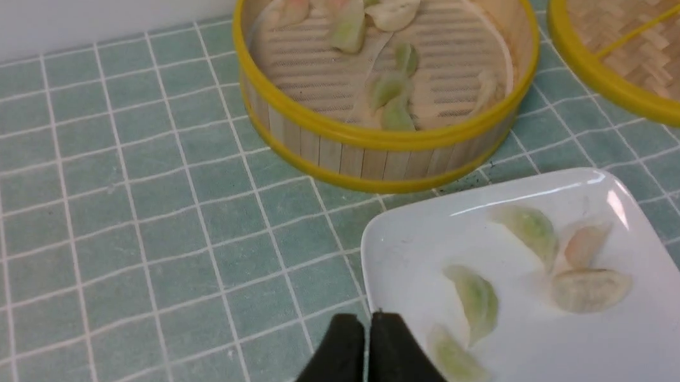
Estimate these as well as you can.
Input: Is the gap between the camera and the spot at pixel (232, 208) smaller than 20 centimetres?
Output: no
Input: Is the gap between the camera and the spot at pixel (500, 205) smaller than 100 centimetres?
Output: yes
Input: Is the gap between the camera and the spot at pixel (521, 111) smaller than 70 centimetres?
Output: yes
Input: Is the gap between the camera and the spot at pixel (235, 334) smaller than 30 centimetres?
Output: no
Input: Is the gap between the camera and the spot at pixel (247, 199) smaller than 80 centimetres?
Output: yes
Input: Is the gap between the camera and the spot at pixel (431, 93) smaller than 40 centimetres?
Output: no
